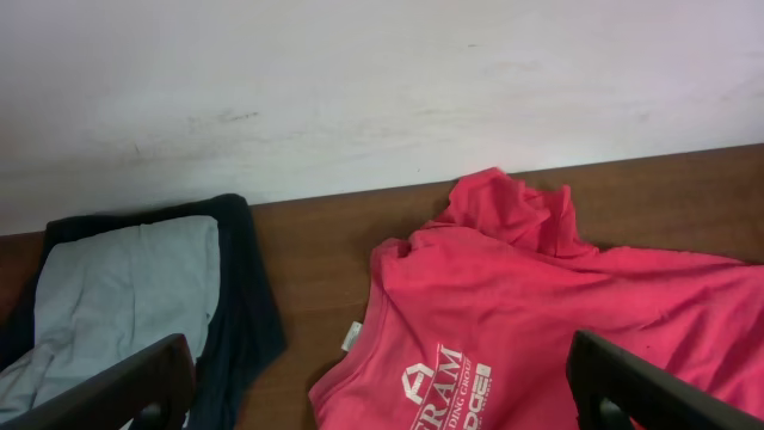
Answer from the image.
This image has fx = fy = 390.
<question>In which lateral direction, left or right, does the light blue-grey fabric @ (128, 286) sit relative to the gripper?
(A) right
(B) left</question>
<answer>B</answer>
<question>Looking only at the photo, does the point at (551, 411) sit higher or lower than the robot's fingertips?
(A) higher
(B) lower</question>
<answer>B</answer>
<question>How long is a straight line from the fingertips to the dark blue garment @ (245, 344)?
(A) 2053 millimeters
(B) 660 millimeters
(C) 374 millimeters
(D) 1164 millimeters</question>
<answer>C</answer>
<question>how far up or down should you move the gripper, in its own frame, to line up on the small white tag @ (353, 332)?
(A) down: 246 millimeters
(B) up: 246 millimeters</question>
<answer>A</answer>
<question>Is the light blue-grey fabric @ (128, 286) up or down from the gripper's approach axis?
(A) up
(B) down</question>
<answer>B</answer>
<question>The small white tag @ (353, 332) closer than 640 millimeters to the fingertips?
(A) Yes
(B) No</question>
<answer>A</answer>
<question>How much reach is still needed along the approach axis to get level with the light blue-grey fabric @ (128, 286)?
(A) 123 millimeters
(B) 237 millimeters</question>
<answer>B</answer>
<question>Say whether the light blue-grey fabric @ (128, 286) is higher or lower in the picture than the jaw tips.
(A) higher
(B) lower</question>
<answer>A</answer>
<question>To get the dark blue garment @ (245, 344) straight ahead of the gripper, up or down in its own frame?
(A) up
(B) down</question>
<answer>B</answer>
